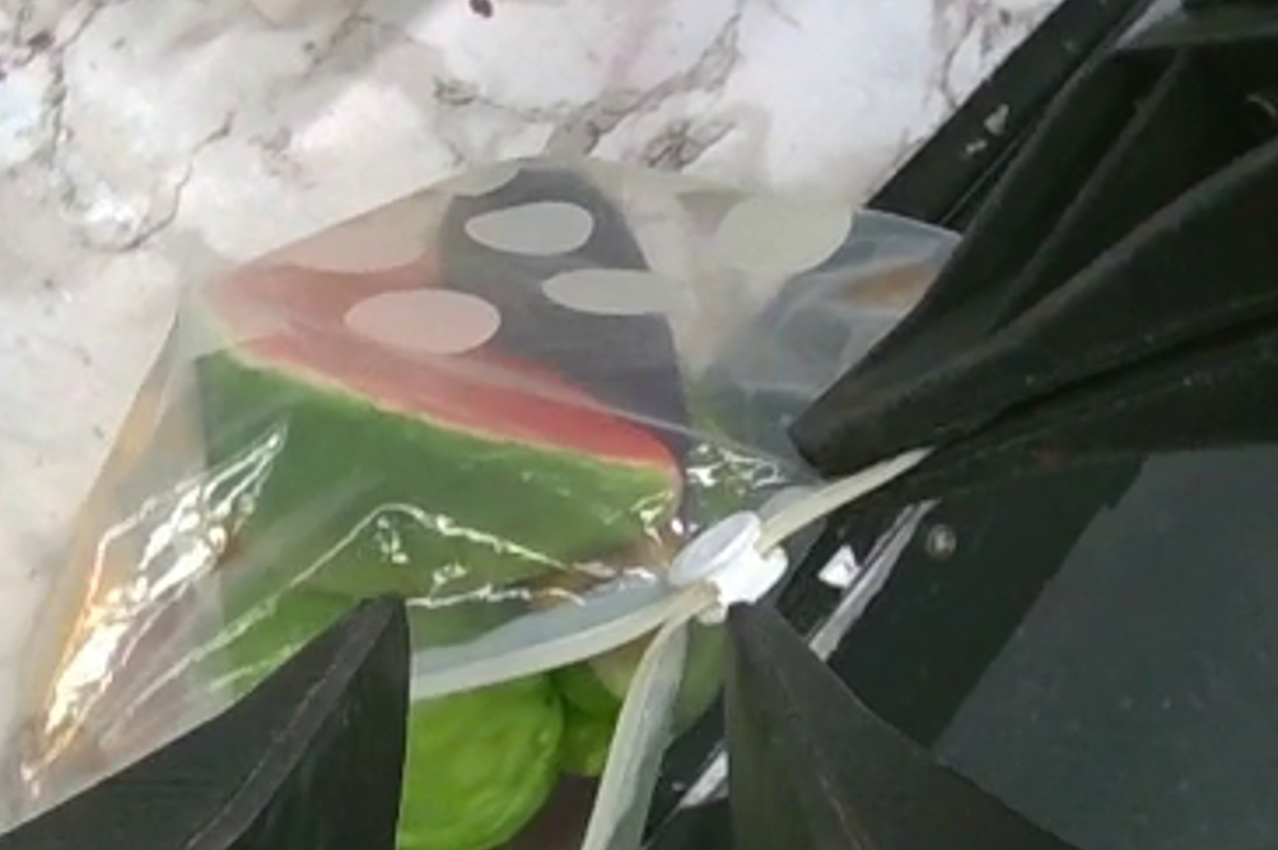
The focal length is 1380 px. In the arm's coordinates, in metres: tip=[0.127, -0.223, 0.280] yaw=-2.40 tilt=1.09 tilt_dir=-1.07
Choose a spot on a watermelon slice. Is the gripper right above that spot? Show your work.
Watermelon slice: pixel (449, 477)
Spot straight below the gripper: (203, 666)
Gap right in the picture ≈ 0.009 m
Gap up in the picture ≈ 0.027 m
Picture right, in the arm's axes = (cos(yaw), sin(yaw)) = (cos(-2.40), sin(-2.40)) = (-0.737, -0.675)
Picture up, in the arm's axes = (-sin(yaw), cos(yaw)) = (0.675, -0.737)
Move = gap right × picture right + gap up × picture up = 0.009 × (-0.737, -0.675) + 0.027 × (0.675, -0.737) = (0.012, -0.026) m
Target = tip + move = (0.127, -0.223) + (0.012, -0.026) = (0.139, -0.249) m
Length of the move = √(0.012² + (-0.026)²) = 0.029 m
Lined up (within 0.02 m)? 0.029 ≥ 0.02, so no
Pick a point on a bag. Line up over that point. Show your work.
Bag: pixel (495, 404)
Spot straight below the gripper: (203, 666)
Gap right in the picture ≈ 0.017 m
Gap up in the picture ≈ 0.041 m
Picture right, in the arm's axes = (cos(yaw), sin(yaw)) = (cos(-2.40), sin(-2.40)) = (-0.737, -0.675)
Picture up, in the arm's axes = (-sin(yaw), cos(yaw)) = (0.675, -0.737)
Move = gap right × picture right + gap up × picture up = 0.017 × (-0.737, -0.675) + 0.041 × (0.675, -0.737) = (0.015, -0.042) m
Target = tip + move = (0.127, -0.223) + (0.015, -0.042) = (0.142, -0.265) m
Length of the move = √(0.015² + (-0.042)²) = 0.045 m
Lined up before the move (within 0.02 m)? 0.045 ≥ 0.02, so no
